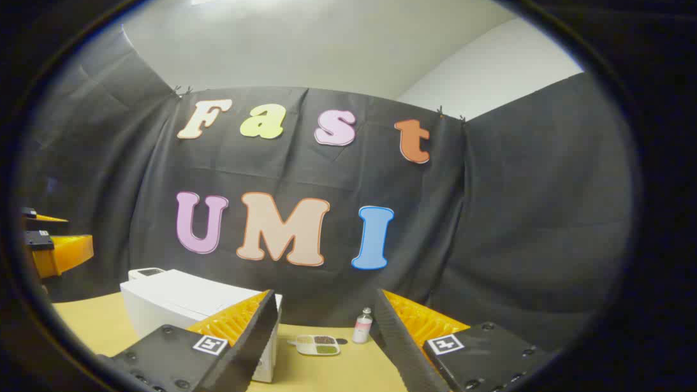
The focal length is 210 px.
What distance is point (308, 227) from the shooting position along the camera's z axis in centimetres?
82.2

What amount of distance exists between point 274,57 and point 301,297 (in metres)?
2.356

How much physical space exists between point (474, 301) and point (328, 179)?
2.974 ft

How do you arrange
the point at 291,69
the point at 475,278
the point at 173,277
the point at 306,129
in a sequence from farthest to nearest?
the point at 291,69 → the point at 306,129 → the point at 475,278 → the point at 173,277

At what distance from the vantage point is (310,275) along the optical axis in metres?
0.779

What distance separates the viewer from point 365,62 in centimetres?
172.3

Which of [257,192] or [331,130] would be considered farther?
[331,130]

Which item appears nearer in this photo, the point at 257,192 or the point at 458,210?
the point at 257,192

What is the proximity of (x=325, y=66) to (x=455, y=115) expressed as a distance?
1.452 metres

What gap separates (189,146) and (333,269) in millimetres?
1000

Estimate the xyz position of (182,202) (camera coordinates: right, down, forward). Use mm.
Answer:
(-769, 22, 722)

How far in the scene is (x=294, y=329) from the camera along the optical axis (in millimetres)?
664

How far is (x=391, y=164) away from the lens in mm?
951

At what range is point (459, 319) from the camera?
2.178 feet

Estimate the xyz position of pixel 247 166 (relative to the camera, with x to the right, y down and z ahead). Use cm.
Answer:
(-45.3, -15.6, 83.2)

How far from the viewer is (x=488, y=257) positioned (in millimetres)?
689

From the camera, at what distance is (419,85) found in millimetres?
1853
